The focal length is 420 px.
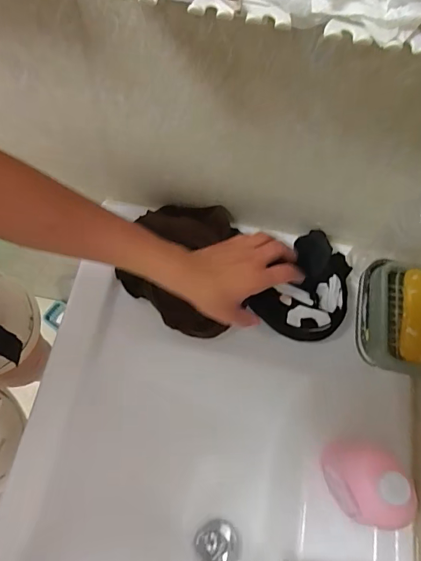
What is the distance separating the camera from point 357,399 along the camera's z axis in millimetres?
601

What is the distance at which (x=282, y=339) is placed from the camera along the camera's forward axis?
0.61 meters

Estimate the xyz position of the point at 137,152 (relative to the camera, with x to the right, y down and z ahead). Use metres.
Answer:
(-0.094, -0.164, 0.503)

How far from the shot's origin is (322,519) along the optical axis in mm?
623

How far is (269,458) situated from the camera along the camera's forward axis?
25.20 inches

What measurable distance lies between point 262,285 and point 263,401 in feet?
0.76

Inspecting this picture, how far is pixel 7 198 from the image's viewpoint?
13.75 inches

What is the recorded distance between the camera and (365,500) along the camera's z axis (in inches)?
18.42

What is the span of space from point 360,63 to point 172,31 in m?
0.17

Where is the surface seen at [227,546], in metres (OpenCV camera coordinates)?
(0.021, 0.386, 0.655)

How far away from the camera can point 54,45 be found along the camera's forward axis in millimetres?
374

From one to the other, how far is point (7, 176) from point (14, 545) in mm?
500

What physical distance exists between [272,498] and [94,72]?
2.000ft

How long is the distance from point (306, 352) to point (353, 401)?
0.295 feet

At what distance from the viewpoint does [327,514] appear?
0.62m

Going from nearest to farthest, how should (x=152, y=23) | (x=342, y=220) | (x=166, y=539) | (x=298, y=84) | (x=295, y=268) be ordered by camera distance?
(x=152, y=23)
(x=298, y=84)
(x=295, y=268)
(x=342, y=220)
(x=166, y=539)

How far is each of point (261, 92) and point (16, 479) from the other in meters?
0.59

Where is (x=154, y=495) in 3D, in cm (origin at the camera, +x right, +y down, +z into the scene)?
(-8.7, 31.4, 64.8)

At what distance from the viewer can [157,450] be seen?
65.0cm

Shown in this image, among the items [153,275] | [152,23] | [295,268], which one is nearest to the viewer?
[152,23]

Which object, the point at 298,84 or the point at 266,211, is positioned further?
the point at 266,211

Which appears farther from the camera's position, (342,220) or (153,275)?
(342,220)
